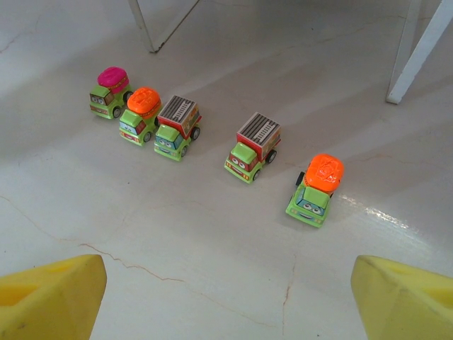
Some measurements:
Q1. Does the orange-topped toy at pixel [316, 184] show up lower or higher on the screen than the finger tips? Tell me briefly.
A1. In the photo, the orange-topped toy at pixel [316, 184] appears higher than the finger tips.

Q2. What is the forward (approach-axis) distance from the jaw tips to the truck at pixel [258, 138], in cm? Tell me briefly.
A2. Around 14.4 cm to go.

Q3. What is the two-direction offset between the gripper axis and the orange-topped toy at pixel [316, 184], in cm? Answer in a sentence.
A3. It's 6.5 cm right and 2.9 cm down.

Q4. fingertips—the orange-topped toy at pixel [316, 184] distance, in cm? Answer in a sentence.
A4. The gap is 13.1 cm.

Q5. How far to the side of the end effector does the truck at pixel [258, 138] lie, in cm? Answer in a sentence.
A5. My estimate is 2.4 cm right.

